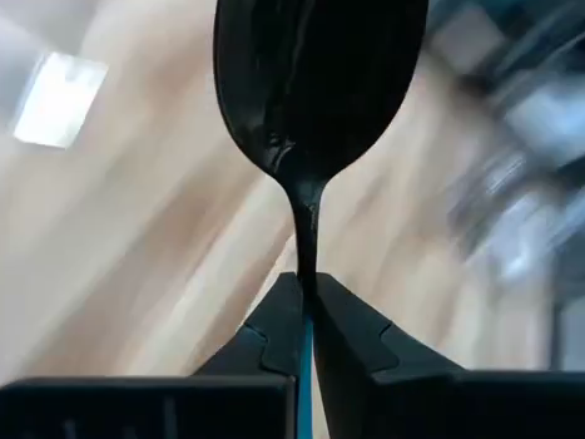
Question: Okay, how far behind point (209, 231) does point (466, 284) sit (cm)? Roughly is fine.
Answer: 14 cm

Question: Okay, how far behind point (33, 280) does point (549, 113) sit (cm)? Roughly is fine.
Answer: 41 cm

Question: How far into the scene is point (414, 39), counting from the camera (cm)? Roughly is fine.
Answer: 9 cm

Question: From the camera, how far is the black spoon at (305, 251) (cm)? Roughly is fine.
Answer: 10 cm

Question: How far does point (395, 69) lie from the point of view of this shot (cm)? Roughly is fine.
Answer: 9 cm

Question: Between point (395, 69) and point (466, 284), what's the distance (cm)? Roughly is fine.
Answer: 37 cm

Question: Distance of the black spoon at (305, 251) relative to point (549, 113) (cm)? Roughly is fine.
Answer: 65 cm

